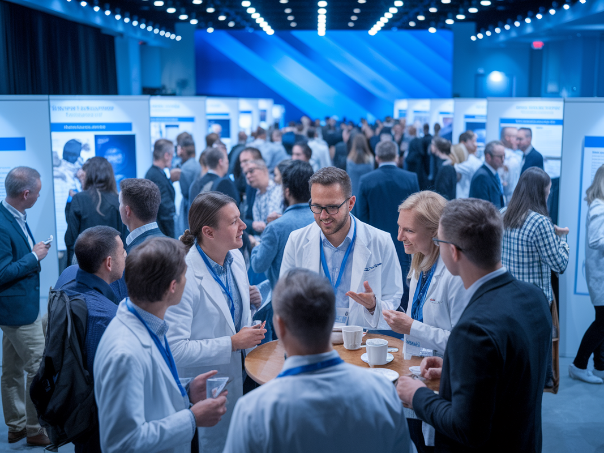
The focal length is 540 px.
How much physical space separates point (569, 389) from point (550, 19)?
1056 centimetres

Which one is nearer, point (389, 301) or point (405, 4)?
point (389, 301)

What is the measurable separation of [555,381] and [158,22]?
14.5 metres

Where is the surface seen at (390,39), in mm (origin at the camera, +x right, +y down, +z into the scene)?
(3552, -7444, 21485)

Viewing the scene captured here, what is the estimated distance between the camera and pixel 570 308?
446cm

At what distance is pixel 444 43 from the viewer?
66.7ft

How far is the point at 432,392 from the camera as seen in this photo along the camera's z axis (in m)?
1.58

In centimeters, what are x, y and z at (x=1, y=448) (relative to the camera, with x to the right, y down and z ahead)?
(-180, 133, 333)

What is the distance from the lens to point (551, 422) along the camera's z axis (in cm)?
349

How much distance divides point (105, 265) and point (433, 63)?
67.7 ft

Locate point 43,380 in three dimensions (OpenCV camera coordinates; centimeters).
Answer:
(-94, 56, 201)

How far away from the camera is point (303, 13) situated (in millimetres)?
14064

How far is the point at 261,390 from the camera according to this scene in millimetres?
1237

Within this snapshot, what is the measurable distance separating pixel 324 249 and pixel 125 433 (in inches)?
57.0

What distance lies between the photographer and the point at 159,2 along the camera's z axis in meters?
11.7

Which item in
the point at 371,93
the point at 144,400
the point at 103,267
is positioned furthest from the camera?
the point at 371,93

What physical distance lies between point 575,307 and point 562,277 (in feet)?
0.90

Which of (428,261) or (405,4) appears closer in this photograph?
(428,261)

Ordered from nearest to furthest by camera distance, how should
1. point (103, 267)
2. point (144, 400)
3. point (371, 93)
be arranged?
point (144, 400) → point (103, 267) → point (371, 93)

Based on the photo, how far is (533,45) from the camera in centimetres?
1547

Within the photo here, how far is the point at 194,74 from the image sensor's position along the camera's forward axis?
17840 millimetres

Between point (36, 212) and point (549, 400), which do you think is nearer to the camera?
point (549, 400)

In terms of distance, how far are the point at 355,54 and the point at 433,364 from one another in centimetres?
2192
